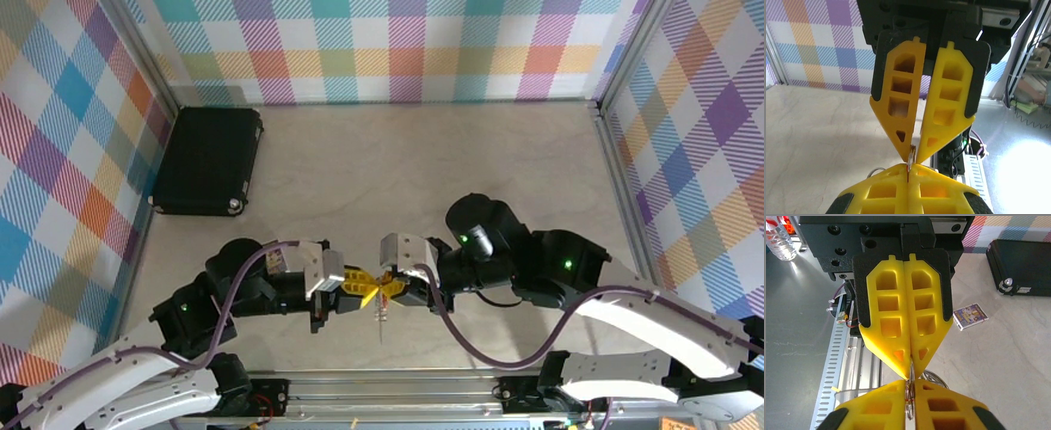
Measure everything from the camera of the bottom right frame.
Measure the sideways offset of the small printed card near x=970, y=316 from the jaws.
1: left 175 millimetres 2: right 175 millimetres
-> 2
Estimate how much forward motion is left before the fingertips draw even with the small printed card near x=970, y=316.
1: 377 millimetres 2: 90 millimetres 3: 145 millimetres 4: 233 millimetres
-> 1
